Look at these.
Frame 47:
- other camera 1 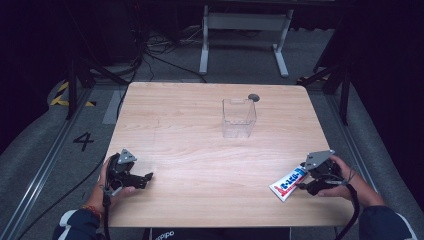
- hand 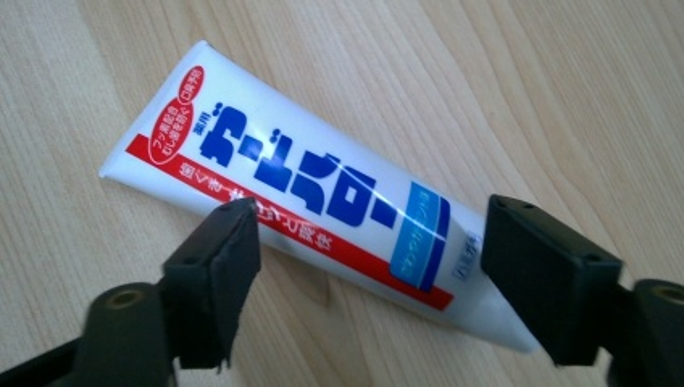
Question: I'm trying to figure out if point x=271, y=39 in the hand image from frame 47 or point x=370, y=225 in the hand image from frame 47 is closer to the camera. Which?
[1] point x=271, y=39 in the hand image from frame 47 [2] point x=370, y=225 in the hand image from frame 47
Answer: [2]

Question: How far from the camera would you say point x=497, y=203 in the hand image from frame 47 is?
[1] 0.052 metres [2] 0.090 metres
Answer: [2]

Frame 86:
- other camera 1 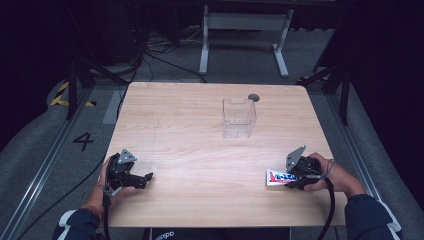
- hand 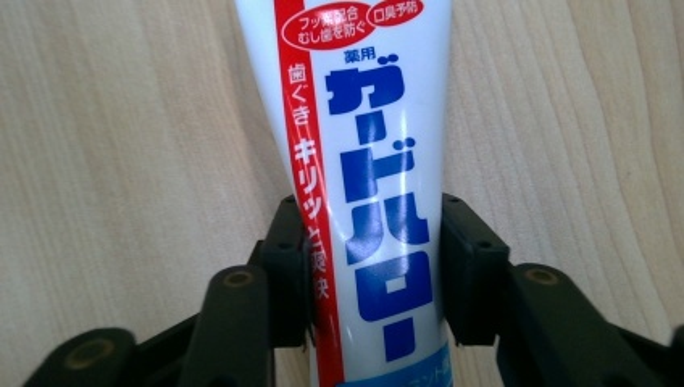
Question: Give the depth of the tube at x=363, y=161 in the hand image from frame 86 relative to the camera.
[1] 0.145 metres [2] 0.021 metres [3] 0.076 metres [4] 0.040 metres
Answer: [3]

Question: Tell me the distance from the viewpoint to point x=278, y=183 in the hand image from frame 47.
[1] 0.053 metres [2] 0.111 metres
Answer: [2]

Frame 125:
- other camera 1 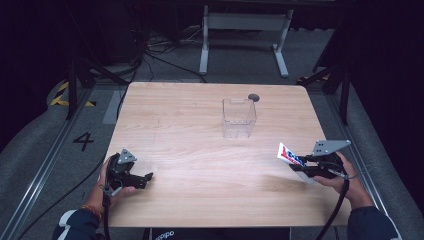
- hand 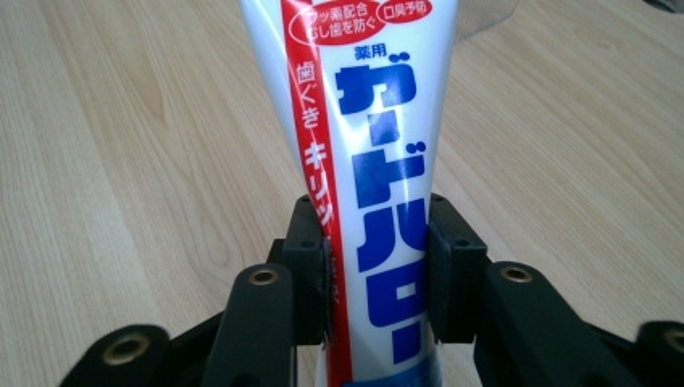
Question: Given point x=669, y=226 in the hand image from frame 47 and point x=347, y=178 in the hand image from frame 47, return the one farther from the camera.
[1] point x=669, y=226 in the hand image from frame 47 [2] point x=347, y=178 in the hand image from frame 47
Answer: [1]

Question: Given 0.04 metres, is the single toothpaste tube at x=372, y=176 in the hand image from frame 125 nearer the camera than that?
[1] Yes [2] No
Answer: [2]

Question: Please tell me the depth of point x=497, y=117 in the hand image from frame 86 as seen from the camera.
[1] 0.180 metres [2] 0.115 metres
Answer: [2]

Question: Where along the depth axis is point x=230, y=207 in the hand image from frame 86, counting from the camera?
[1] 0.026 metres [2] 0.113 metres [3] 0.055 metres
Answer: [2]

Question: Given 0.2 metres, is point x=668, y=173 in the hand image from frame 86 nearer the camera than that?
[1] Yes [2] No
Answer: [1]

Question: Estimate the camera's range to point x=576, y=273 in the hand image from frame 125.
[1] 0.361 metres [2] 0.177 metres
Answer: [2]

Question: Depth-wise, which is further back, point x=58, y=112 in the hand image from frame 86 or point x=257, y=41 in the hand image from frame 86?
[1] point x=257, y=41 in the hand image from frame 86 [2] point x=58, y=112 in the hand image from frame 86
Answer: [2]

